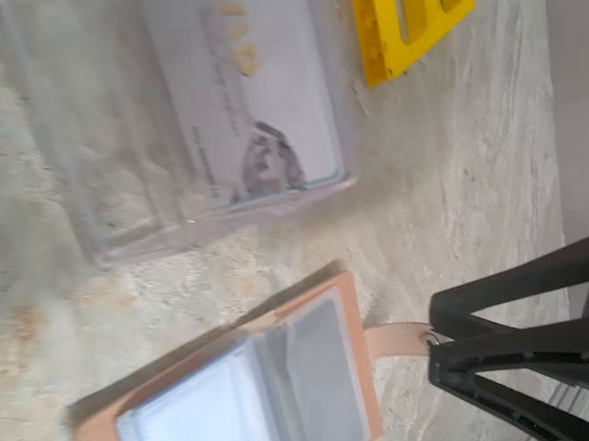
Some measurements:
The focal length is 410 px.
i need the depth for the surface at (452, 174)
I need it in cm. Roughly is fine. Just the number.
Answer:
34
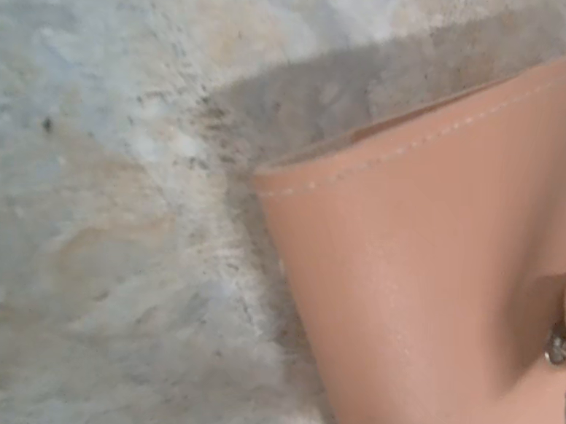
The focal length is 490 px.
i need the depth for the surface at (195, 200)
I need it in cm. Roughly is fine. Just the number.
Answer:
8
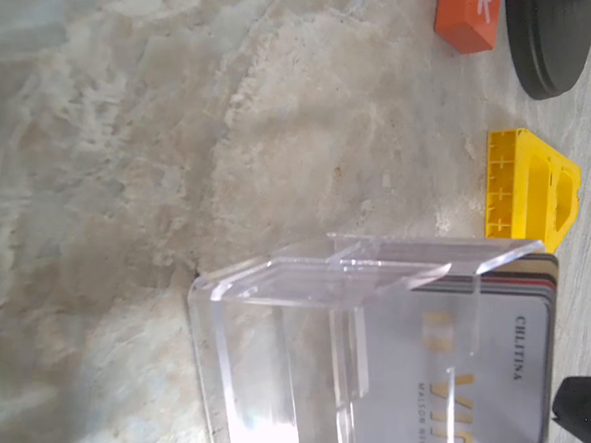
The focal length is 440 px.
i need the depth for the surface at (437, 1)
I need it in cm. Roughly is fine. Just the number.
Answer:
20
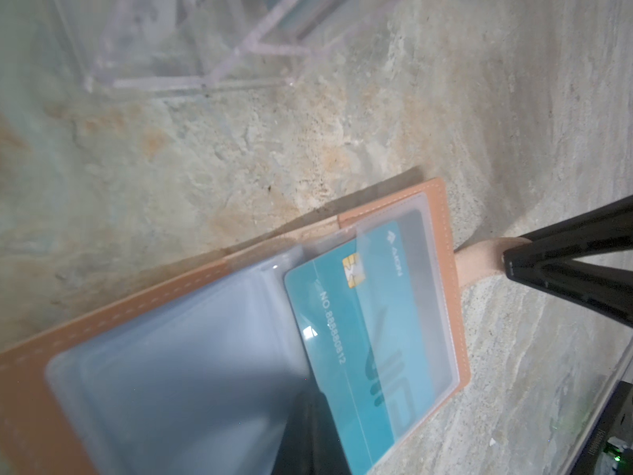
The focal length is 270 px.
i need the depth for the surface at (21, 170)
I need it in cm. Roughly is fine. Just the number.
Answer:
6
